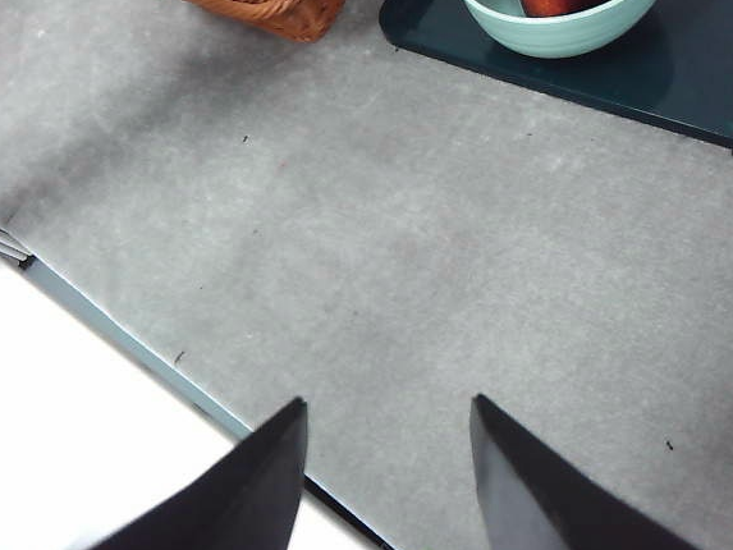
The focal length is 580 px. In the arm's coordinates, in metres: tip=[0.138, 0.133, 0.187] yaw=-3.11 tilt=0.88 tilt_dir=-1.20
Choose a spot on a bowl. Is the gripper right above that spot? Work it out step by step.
Bowl: at (544, 30)
Spot straight below the gripper: (524, 491)
Gap right in the picture ≈ 0.040 m
Gap up in the picture ≈ 0.210 m
Picture right, in the arm's axes = (cos(yaw), sin(yaw)) = (cos(-3.11), sin(-3.11)) = (-1.000, -0.032)
Picture up, in the arm's axes = (-sin(yaw), cos(yaw)) = (0.032, -1.000)
Move = gap right · picture right + gap up · picture up = 0.040 · (-1.000, -0.032) + 0.210 · (0.032, -1.000) = (-0.033, -0.211) m
Goal = tip + move = (0.138, 0.133) + (-0.033, -0.211) = (0.105, -0.078) m
Distance to move = √((-0.033)² + (-0.211)²) = 0.214 m
Lined up (within 0.02 m)? 0.214 ≥ 0.02, so no
